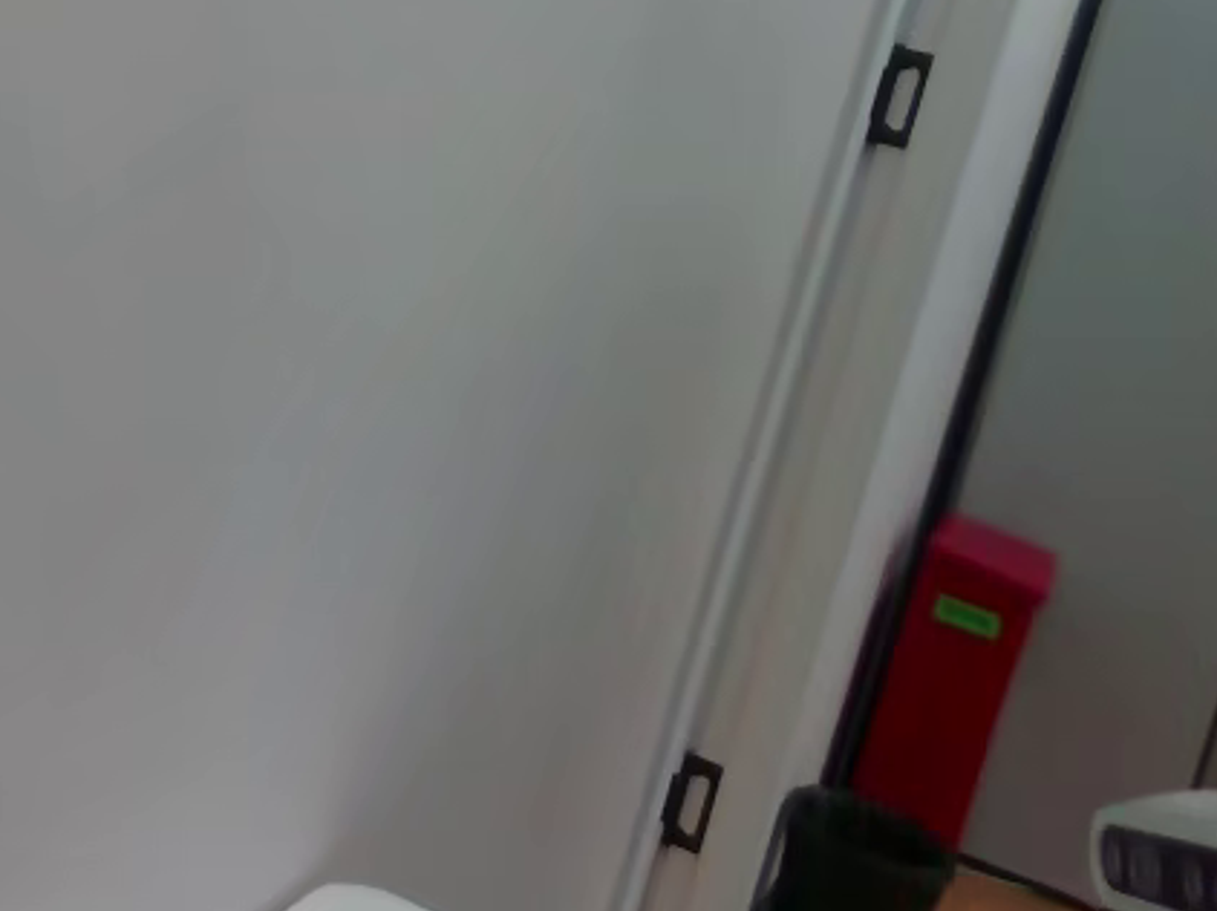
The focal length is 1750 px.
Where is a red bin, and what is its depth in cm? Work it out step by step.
Position in the image: (961, 710)
Edges: (891, 658), (1005, 699)
Span in pixels = √((1005 − 891)² + (699 − 658)²) = 121 px
Actual span ≈ 16.0 cm
Distance = focal length × actual span ÷ span in pixels = 1750 × 16.0 ÷ 121 = 231.4 cm
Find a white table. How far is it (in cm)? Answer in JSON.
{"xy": [148, 203], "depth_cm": 49.3}
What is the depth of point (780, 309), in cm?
119.1
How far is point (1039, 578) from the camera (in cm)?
243.8
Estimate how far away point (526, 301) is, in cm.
77.6
